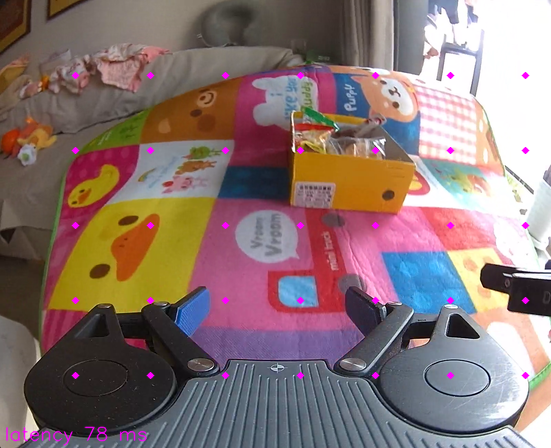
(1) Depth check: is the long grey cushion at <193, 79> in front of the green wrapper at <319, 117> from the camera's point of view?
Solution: no
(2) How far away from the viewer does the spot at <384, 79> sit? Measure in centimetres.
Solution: 46
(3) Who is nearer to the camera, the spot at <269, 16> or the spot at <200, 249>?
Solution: spot at <200, 249>
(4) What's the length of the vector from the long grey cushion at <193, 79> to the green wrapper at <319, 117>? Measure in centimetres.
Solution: 79
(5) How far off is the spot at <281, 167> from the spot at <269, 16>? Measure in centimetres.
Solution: 98
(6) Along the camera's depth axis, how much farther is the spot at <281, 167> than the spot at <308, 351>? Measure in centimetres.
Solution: 23
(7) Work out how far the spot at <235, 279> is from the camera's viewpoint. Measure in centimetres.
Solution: 24
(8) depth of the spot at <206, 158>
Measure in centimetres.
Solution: 44
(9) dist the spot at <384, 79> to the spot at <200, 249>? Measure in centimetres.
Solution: 52
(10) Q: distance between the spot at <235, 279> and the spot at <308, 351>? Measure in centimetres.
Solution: 10
